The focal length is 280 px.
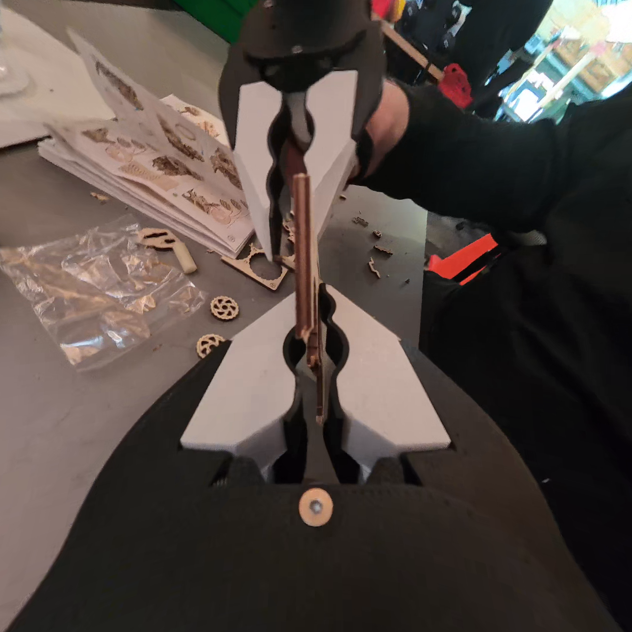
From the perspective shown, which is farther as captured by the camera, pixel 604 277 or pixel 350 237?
pixel 350 237

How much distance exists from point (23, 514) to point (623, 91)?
0.541 metres

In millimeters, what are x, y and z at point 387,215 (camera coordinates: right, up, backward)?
(117, 164, -447)

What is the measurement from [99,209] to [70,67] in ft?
0.633

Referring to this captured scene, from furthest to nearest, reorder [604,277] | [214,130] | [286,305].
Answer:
[214,130]
[604,277]
[286,305]

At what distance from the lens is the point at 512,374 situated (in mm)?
246

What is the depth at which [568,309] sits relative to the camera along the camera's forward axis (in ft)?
0.735

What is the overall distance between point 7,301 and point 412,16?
6.843 ft

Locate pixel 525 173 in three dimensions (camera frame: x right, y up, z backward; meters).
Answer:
(0.223, 0.152, -0.291)

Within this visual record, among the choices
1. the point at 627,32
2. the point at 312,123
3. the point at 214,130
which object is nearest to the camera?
the point at 312,123

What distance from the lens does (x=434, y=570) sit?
42mm

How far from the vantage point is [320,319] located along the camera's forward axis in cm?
13.0

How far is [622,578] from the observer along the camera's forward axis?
20.9 centimetres

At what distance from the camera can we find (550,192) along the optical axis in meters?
0.295

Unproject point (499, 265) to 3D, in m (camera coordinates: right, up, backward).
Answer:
(0.207, 0.057, -0.308)

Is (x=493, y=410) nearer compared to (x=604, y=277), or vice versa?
(x=604, y=277)

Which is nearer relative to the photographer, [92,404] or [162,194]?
[92,404]

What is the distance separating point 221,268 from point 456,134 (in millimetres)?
259

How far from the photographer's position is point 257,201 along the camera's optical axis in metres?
0.139

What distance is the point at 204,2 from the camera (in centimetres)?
48.1

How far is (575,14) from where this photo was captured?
3.798 m

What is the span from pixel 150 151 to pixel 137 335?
7.16 inches

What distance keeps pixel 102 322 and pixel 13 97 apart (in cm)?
22.2
